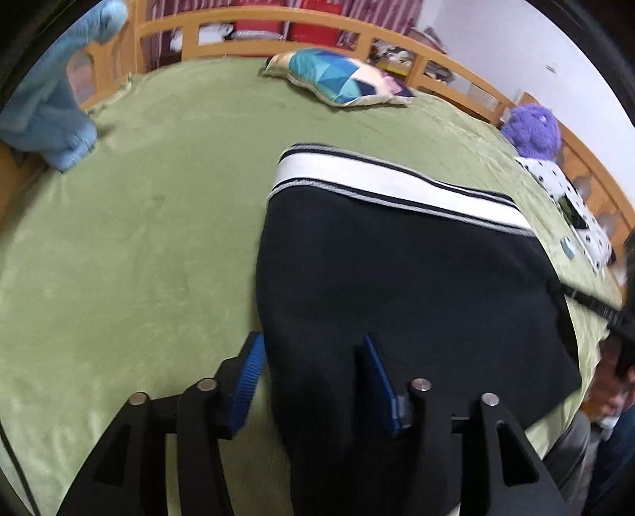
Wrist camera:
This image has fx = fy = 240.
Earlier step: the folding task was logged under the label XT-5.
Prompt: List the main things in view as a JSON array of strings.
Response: ["black fabric item with a white stripe", "green bed cover", "colourful geometric pillow", "white pillow with black spots", "purple fluffy object", "blue plush object", "wooden bed frame", "black gripper jaws"]

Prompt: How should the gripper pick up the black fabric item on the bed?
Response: Pinch an edge and lift gently.

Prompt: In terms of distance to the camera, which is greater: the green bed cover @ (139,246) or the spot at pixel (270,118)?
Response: spot at pixel (270,118)

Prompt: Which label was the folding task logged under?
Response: XT-5

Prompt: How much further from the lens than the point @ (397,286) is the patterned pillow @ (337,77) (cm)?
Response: 24.8

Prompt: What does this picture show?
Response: A black fabric item with a white stripe lies on a green-covered bed with pillows and a wooden frame, with black gripper jaws in front of it.

